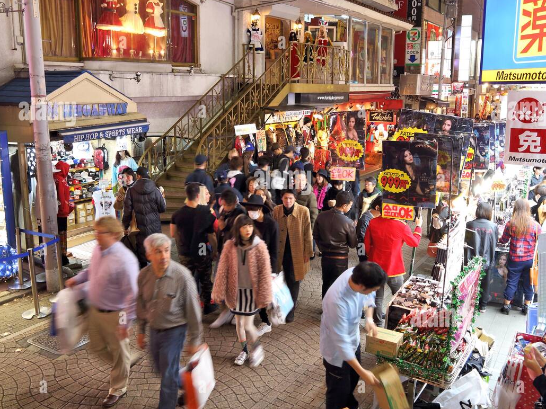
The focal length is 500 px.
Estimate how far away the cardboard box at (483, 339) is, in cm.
655.9
